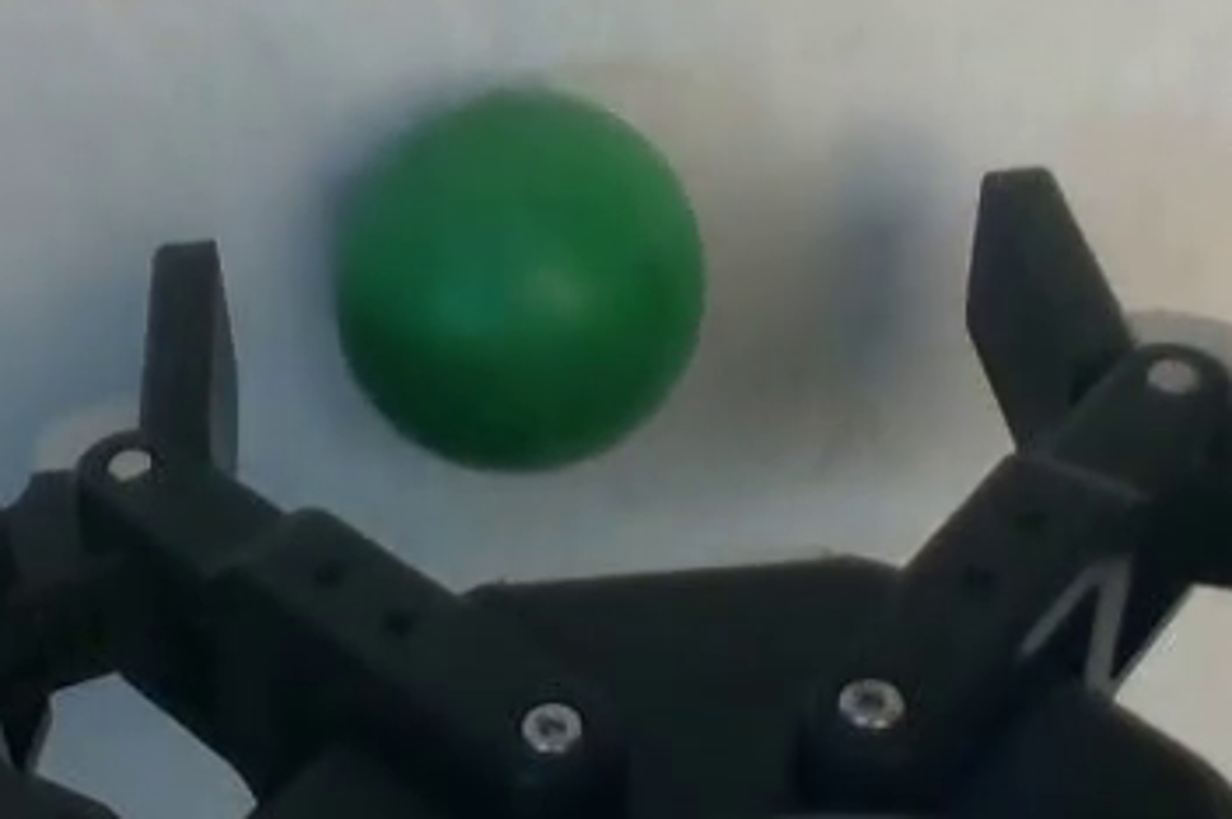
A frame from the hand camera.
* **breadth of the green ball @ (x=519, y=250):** 4.2 cm
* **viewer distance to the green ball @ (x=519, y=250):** 22.9 cm
